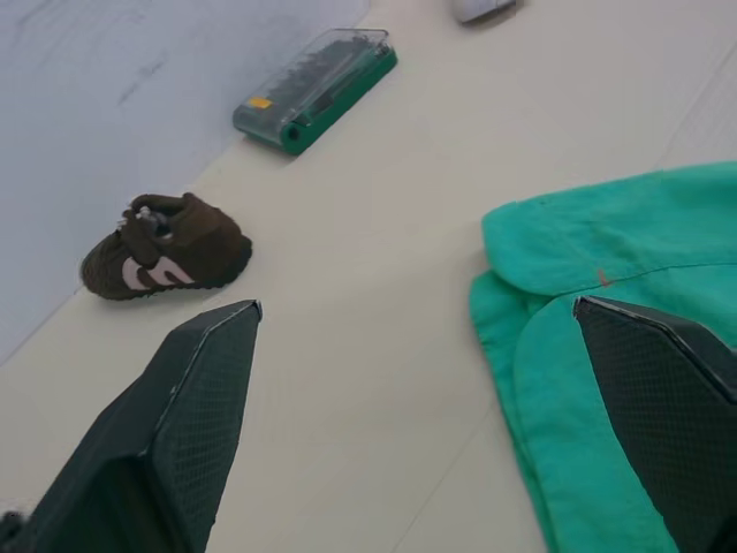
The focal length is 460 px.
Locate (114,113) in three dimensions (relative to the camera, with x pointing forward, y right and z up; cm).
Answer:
(42.9, -23.8, 15.4)

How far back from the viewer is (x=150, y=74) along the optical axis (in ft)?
1.442

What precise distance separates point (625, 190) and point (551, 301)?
79 mm

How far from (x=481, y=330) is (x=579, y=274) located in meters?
0.055

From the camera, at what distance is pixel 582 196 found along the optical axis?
0.251 metres

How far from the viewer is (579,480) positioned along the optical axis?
17.8cm

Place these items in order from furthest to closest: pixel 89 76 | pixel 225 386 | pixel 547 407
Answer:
pixel 89 76 > pixel 547 407 > pixel 225 386

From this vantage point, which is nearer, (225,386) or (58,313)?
(225,386)

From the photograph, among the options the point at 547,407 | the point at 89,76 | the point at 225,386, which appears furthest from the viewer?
the point at 89,76

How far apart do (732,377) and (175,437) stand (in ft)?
0.250

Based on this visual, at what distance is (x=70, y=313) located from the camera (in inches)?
17.16

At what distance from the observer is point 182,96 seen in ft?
1.533

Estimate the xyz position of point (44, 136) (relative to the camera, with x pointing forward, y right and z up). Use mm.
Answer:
(398, -282, 123)

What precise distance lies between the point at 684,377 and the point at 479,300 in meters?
0.177

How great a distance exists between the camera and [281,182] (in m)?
0.430

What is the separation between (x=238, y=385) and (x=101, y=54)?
1.459ft

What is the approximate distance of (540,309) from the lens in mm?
224

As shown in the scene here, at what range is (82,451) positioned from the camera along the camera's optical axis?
5.8 cm

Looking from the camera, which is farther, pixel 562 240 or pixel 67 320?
pixel 67 320

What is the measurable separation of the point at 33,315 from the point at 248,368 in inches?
17.49

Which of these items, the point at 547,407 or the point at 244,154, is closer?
the point at 547,407

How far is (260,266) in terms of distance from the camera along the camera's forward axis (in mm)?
360

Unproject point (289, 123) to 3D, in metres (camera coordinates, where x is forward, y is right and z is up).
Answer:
(0.423, -0.071, 0.141)
